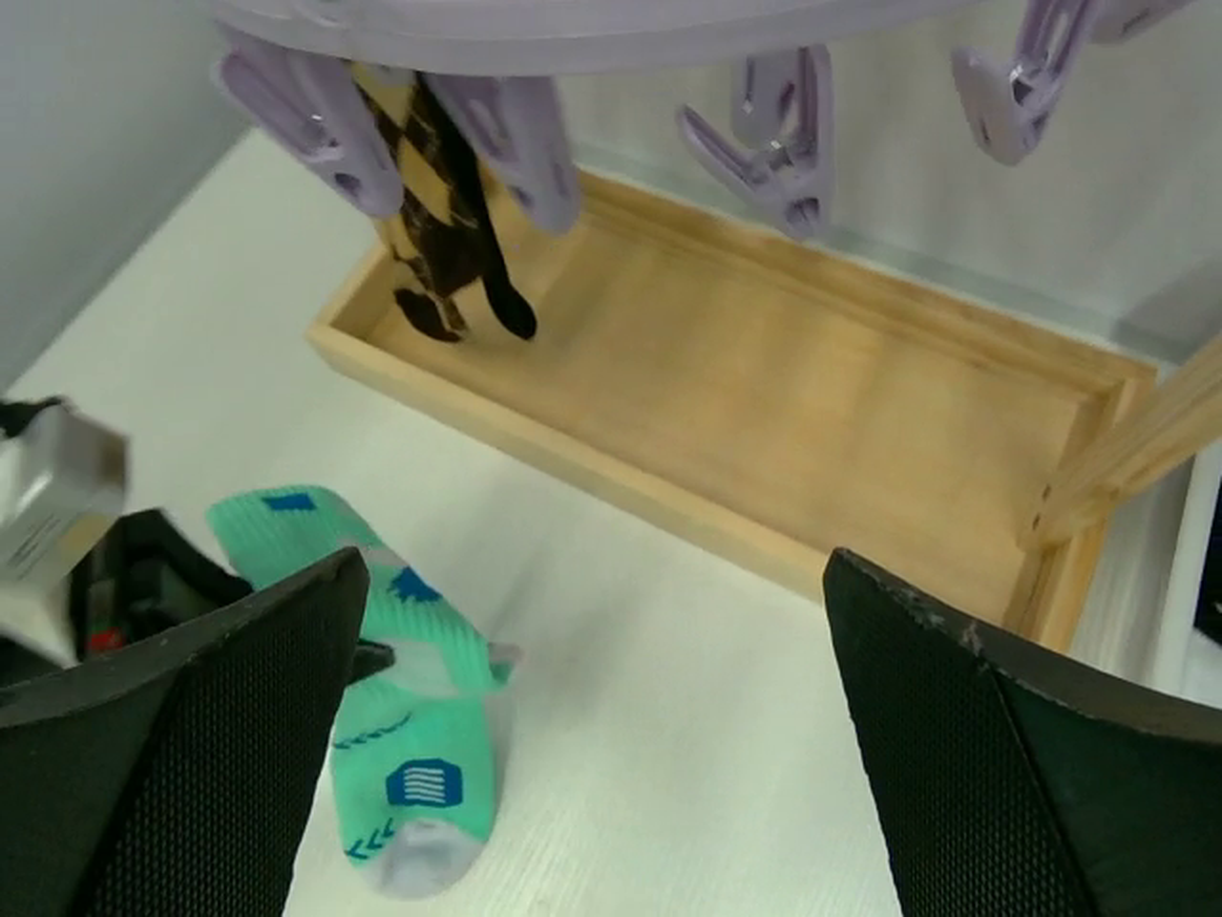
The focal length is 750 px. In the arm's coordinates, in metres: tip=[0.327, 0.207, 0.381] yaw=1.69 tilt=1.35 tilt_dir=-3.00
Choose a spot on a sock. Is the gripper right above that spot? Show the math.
Sock: at (413, 765)
Going straight down, the gripper lands at: (650, 761)
Offset right in the picture ~ -0.137 m
Offset up in the picture ~ -0.007 m
Picture right, in the arm's axes = (cos(yaw), sin(yaw)) = (cos(1.69), sin(1.69)) = (-0.119, 0.993)
Picture up, in the arm's axes = (-sin(yaw), cos(yaw)) = (-0.993, -0.119)
Move = offset right * picture right + offset up * picture up = -0.137 * (-0.119, 0.993) + (-0.007) * (-0.993, -0.119) = (0.023, -0.135) m
New position = tip + move = (0.327, 0.207) + (0.023, -0.135) = (0.350, 0.072) m
Length of the move = sqrt(0.023**2 + (-0.135)**2) = 0.137 m
Lined up (within 0.02 m)? 0.137 >= 0.02, so no
